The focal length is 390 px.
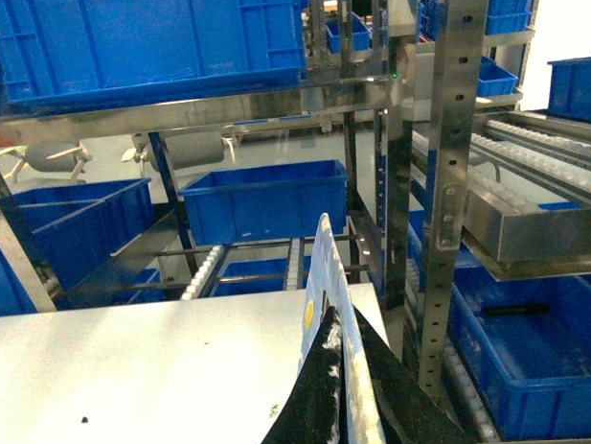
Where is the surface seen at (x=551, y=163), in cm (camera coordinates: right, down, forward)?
(52.5, -12.0, 78.3)

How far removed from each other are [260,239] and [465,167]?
0.633 m

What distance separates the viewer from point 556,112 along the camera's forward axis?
1171 mm

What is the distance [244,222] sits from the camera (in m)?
1.080

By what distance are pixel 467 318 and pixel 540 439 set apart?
26.9 cm

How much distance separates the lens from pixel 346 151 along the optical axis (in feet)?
4.043

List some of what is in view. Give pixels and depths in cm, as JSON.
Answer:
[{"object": "white table", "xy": [135, 370], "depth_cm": 55.9}]

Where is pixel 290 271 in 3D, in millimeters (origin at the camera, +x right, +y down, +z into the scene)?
(-10, 115, 887)

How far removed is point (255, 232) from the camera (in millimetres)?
1090

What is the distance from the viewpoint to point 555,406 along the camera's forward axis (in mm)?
725

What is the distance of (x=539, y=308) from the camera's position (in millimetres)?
1097

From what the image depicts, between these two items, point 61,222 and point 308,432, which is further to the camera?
point 61,222

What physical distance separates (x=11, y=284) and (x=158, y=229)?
46.8 centimetres

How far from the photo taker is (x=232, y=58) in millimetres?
504

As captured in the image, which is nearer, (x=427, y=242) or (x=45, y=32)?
(x=45, y=32)

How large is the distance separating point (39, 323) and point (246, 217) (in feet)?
1.761

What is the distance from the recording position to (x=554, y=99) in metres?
1.163

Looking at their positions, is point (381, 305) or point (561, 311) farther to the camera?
point (561, 311)
